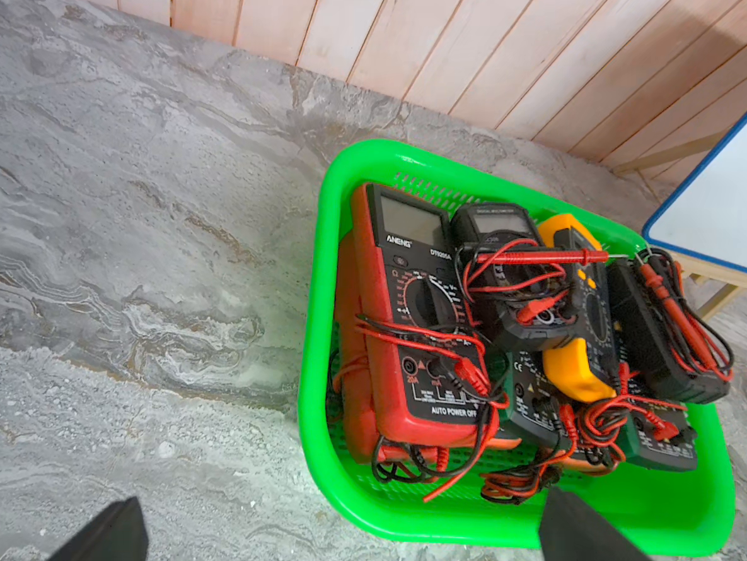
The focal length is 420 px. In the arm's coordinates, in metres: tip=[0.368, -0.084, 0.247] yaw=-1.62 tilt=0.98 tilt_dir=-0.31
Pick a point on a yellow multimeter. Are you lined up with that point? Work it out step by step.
Yellow multimeter: pixel (578, 364)
Going straight down, the gripper lands at: (219, 504)
Gap right in the picture ≈ 0.220 m
Gap up in the picture ≈ 0.081 m
Picture right, in the arm's axes = (cos(yaw), sin(yaw)) = (cos(-1.62), sin(-1.62)) = (-0.049, -0.999)
Picture up, in the arm's axes = (-sin(yaw), cos(yaw)) = (0.999, -0.049)
Move = gap right × picture right + gap up × picture up = 0.220 × (-0.049, -0.999) + 0.081 × (0.999, -0.049) = (0.070, -0.224) m
Goal = tip + move = (0.368, -0.084) + (0.070, -0.224) = (0.438, -0.308) m
Length of the move = √(0.070² + (-0.224)²) = 0.235 m
Lined up (within 0.02 m)? 0.235 ≥ 0.02, so no
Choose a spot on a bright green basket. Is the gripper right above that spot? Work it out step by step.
Bright green basket: pixel (671, 511)
Going straight down, the gripper lands at: (219, 504)
Gap right in the picture ≈ 0.347 m
Gap up in the picture ≈ -0.007 m
Picture right, in the arm's axes = (cos(yaw), sin(yaw)) = (cos(-1.62), sin(-1.62)) = (-0.049, -0.999)
Picture up, in the arm's axes = (-sin(yaw), cos(yaw)) = (0.999, -0.049)
Move = gap right × picture right + gap up × picture up = 0.347 × (-0.049, -0.999) + (-0.007) × (0.999, -0.049) = (-0.024, -0.346) m
Goal = tip + move = (0.368, -0.084) + (-0.024, -0.346) = (0.344, -0.430) m
Length of the move = √((-0.024)² + (-0.346)²) = 0.347 m
Lined up (within 0.02 m)? 0.347 ≥ 0.02, so no
